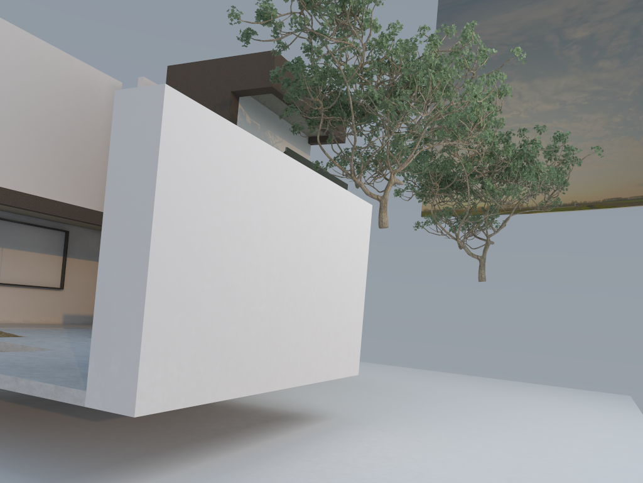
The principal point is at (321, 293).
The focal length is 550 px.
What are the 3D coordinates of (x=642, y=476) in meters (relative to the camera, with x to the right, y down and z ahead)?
(3.46, 1.96, 5.98)

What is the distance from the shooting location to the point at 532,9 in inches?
792

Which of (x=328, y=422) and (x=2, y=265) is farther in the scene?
(x=2, y=265)

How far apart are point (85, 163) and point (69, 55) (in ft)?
7.44

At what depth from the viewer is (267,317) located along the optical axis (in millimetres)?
5380

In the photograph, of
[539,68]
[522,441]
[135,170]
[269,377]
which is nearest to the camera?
[135,170]

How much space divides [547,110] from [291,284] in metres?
17.2

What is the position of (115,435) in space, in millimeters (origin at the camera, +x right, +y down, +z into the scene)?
(-2165, 1483, 5819)

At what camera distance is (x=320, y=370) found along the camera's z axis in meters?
6.54

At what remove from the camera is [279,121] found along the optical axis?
13.1 m

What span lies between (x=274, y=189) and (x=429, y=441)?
3.63 meters

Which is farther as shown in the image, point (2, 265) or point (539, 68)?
point (539, 68)

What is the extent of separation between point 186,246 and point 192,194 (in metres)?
0.40

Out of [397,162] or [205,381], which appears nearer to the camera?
[205,381]

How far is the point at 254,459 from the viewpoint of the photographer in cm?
537

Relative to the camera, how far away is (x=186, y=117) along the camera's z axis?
13.6ft

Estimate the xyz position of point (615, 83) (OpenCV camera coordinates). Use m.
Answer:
(9.53, -6.82, 17.99)

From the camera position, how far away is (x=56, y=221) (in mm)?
11715

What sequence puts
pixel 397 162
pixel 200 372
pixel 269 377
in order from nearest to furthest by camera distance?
pixel 200 372, pixel 269 377, pixel 397 162

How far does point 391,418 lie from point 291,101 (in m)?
7.00

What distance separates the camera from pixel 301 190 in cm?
585

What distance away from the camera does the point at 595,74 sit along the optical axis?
18.5 metres

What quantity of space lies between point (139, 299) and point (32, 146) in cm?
923
